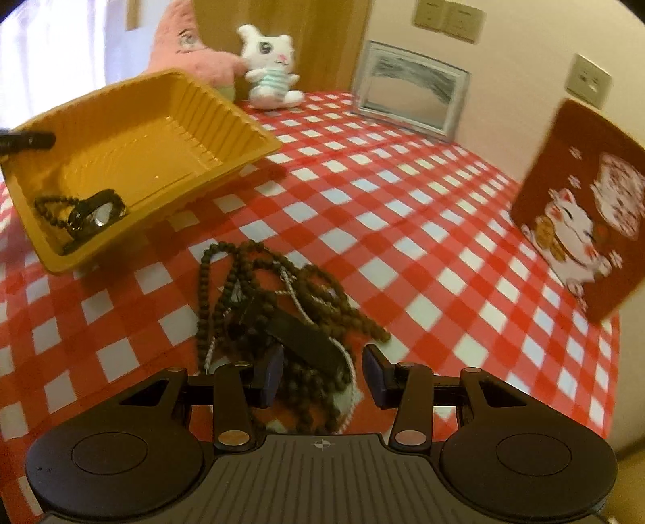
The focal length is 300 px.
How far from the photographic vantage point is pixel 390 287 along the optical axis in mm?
262

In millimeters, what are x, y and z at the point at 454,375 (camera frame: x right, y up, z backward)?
(104, -75, -211)

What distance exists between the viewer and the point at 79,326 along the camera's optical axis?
175mm

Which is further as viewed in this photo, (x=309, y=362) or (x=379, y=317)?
(x=379, y=317)

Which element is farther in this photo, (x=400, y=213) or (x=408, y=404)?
(x=400, y=213)

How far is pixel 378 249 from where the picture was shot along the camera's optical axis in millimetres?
294

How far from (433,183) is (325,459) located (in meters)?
0.45

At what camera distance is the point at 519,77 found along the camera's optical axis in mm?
411

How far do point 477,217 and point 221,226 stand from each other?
33.3 centimetres

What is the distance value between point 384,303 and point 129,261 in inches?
8.94

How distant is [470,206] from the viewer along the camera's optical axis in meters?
0.40

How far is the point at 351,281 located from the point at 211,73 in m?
0.39

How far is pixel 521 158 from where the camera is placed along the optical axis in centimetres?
50.0

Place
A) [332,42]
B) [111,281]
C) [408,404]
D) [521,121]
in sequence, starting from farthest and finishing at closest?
[332,42] > [521,121] > [111,281] > [408,404]

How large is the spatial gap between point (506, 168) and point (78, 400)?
29.97 inches

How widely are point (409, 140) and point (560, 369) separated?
48.4cm

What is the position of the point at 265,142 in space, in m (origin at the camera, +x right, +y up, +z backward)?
(-0.063, 0.153, -0.311)

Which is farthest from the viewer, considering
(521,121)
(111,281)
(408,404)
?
(521,121)

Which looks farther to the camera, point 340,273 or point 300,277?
point 340,273

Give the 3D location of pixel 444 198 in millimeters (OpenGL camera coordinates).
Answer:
(176, 115, -397)

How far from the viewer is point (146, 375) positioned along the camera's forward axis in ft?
0.55

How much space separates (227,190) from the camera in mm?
323

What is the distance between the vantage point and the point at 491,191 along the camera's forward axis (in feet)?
1.49
